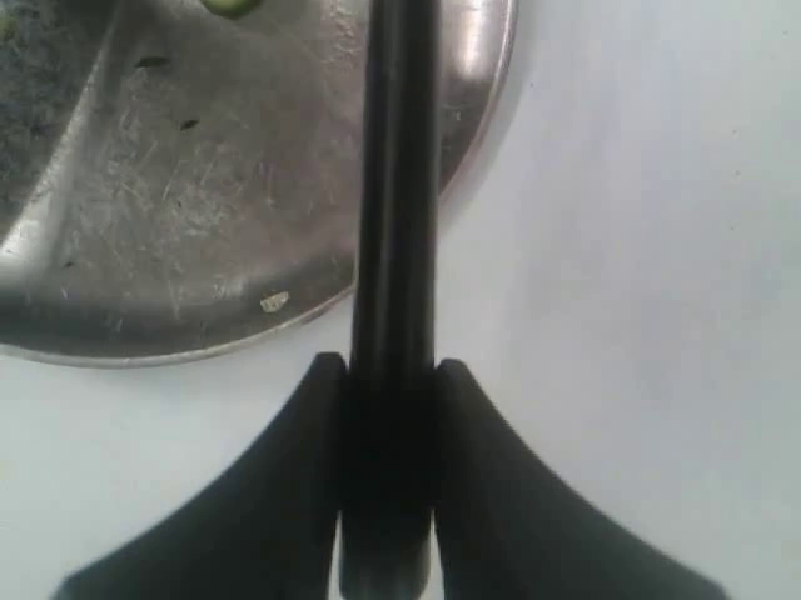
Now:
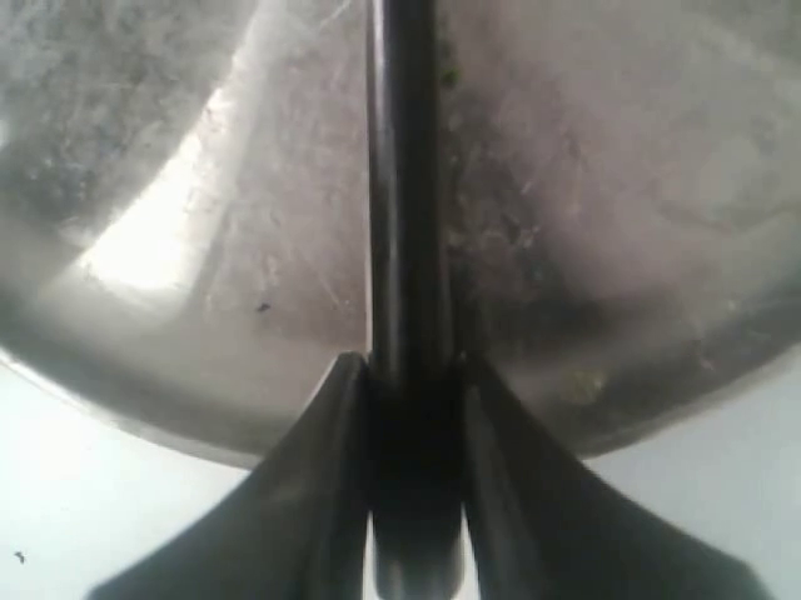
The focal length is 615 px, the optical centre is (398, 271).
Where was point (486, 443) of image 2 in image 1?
on the gripper
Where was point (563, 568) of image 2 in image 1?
on the gripper
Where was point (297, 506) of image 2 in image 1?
on the gripper
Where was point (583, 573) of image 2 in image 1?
on the gripper
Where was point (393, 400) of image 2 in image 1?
on the gripper
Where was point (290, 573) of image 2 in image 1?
on the gripper
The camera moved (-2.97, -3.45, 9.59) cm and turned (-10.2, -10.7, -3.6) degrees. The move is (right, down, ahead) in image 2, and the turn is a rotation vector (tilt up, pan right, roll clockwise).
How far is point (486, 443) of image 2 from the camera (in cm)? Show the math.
Same point in image 1: it moves with the camera, so can't triangulate
Estimated depth ≈ 8.6 cm
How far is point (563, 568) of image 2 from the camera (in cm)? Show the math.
Same point in image 1: it moves with the camera, so can't triangulate
Estimated depth ≈ 5.8 cm
